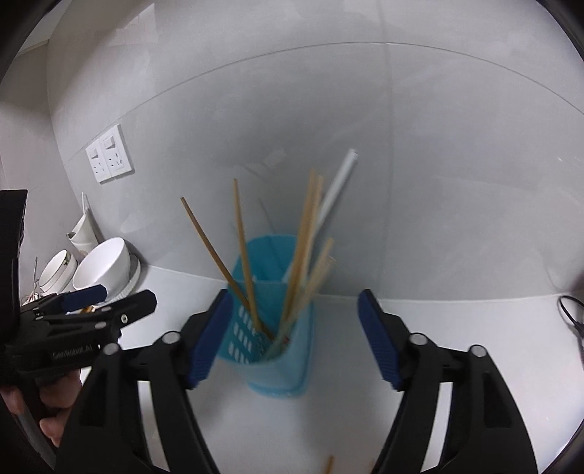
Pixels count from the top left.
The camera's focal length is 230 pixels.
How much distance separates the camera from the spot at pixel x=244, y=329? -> It's 0.233 metres away.
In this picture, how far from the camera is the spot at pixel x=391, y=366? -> Depth: 0.067 metres.
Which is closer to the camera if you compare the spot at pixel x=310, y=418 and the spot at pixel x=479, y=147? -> The spot at pixel x=479, y=147 sits closer.
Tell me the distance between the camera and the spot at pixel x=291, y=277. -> Maybe 0.210 metres.
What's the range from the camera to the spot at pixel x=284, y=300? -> Approximately 0.227 metres.
